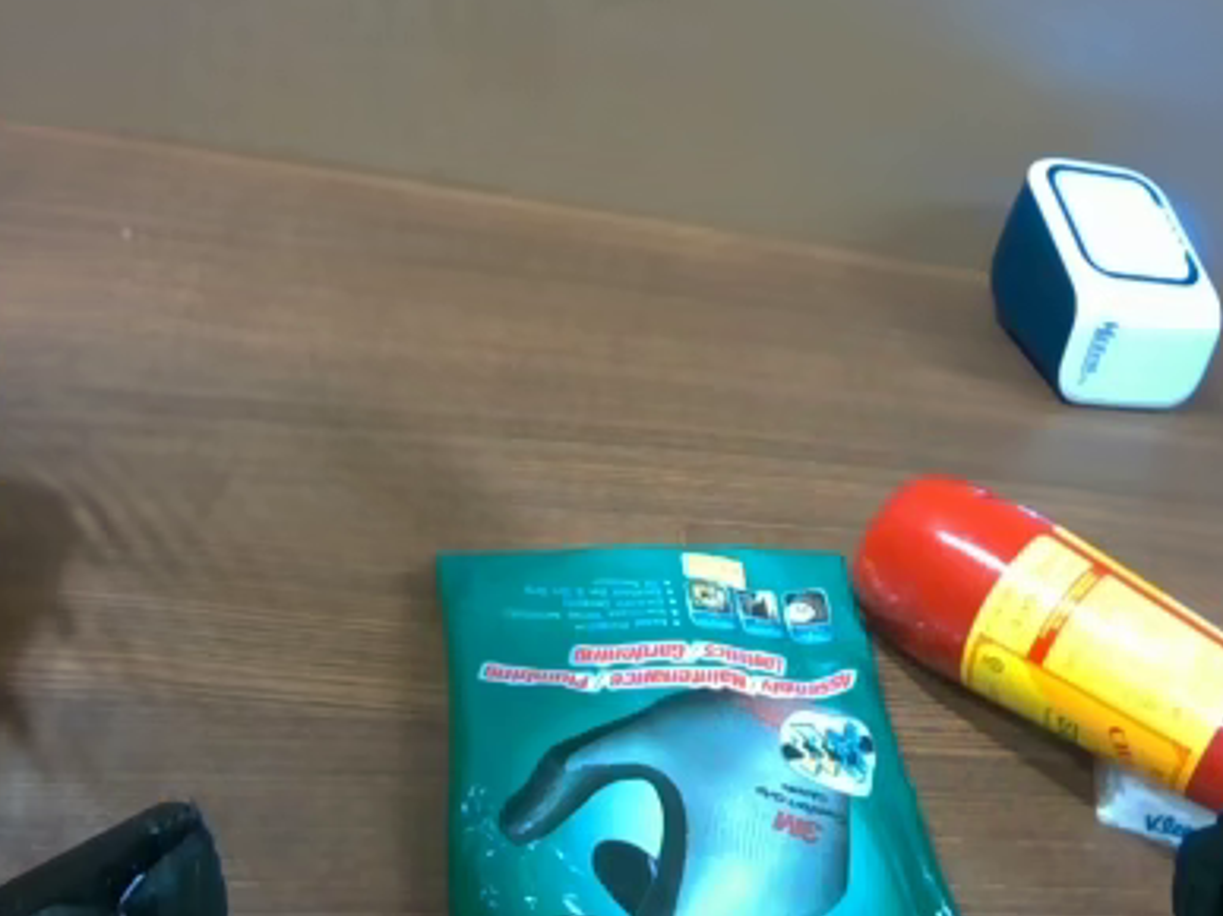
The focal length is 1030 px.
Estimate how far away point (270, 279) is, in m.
0.468
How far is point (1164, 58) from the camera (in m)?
0.579
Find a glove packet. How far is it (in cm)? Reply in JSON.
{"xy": [703, 908], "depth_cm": 24.5}
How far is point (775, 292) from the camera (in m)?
0.562
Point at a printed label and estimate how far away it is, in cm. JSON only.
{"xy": [1088, 655], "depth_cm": 29.7}
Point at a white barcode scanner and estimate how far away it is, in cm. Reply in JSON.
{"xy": [1098, 276], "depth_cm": 51.1}
